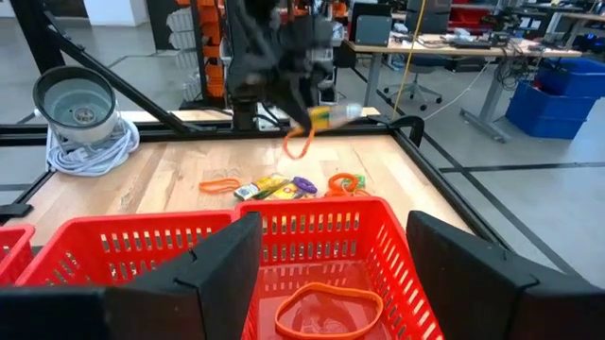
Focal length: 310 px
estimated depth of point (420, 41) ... 2.555 m
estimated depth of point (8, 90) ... 2.824 m
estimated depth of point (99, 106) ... 0.566 m
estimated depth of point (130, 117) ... 0.732 m
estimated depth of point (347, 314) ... 0.213 m
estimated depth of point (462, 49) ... 2.395 m
